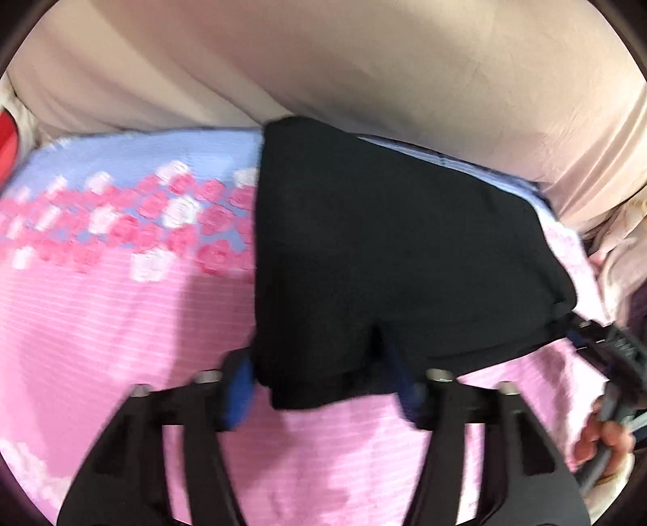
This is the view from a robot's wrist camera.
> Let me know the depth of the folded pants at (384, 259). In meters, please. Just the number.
0.179
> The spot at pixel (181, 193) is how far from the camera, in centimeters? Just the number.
22.9
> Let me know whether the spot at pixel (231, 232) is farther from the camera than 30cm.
No
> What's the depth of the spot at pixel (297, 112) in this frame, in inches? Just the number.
8.7
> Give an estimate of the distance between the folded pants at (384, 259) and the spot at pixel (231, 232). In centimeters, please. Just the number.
13.8
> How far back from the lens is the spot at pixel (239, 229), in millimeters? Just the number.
220
